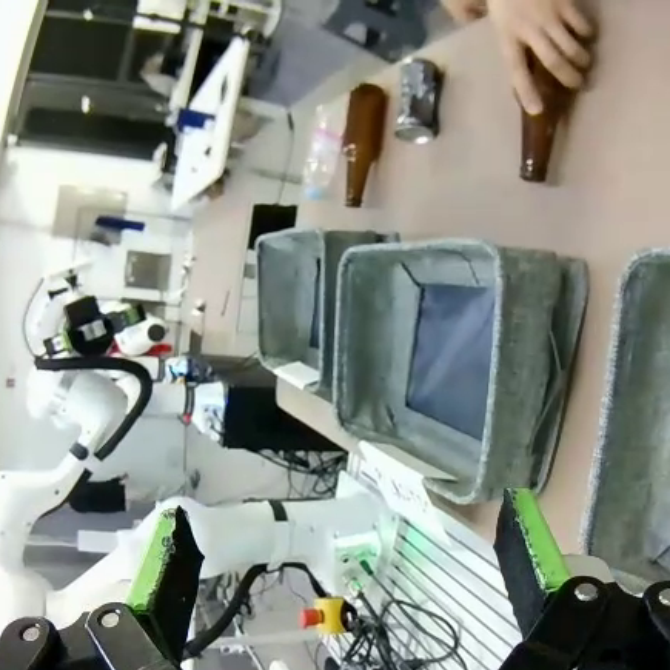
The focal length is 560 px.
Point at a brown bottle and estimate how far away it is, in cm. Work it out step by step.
Location: (367, 100)
Edges: (344, 143), (381, 148)
Span in the image = √((381 - 344)² + (148 - 143)²) = 37 px
Physical span ≈ 5.6 cm
Depth = focal length · physical span / span in the image = 560 · 5.6 / 37 = 84.8 cm
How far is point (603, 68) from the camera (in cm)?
41.1
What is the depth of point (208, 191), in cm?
236.1
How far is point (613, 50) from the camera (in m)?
0.397
